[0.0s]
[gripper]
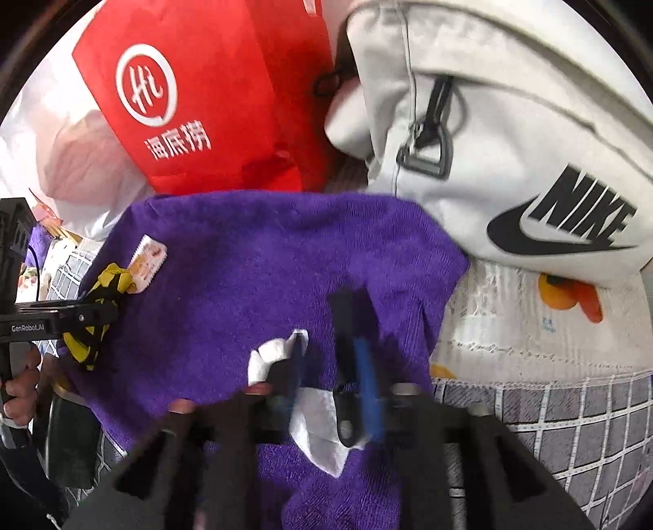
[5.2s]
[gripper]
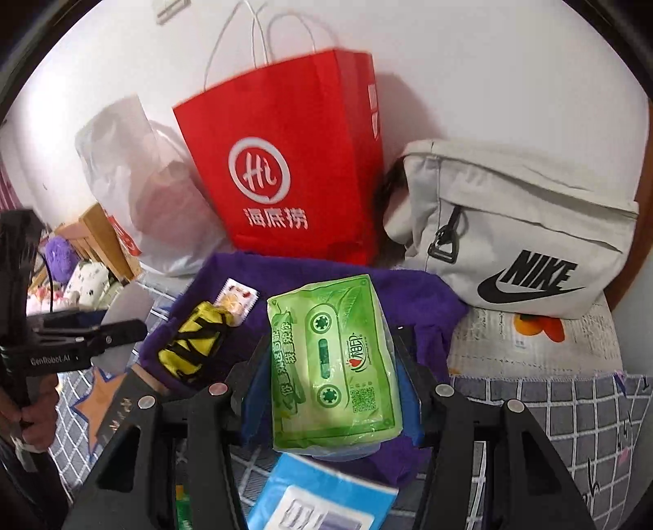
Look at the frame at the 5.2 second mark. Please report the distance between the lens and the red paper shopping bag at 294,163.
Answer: The distance from the camera to the red paper shopping bag at 294,163 is 240 mm.
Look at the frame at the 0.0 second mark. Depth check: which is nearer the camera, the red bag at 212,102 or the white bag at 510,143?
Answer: Comparing the red bag at 212,102 and the white bag at 510,143, the smaller distance from the camera belongs to the white bag.
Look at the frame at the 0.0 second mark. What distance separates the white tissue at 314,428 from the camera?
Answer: Relative to the camera, the white tissue at 314,428 sits at a depth of 112 mm.
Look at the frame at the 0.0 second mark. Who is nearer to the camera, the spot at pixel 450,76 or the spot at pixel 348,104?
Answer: Out of the spot at pixel 450,76 and the spot at pixel 348,104, closest to the camera is the spot at pixel 450,76.
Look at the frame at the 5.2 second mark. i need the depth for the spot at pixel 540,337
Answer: From where the picture was taken, the spot at pixel 540,337 is about 220 mm away.
